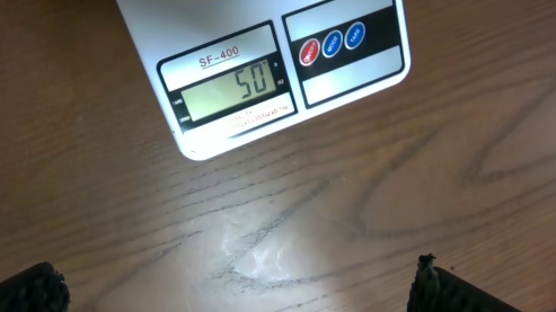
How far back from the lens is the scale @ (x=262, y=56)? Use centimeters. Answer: 20.4 cm.
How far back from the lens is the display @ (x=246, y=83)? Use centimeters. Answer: 20.7 cm.
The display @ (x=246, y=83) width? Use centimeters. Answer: 1.8 cm.
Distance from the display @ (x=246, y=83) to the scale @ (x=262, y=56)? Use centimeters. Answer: 1.7 cm.
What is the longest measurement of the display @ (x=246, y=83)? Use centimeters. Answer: 5.2 cm.
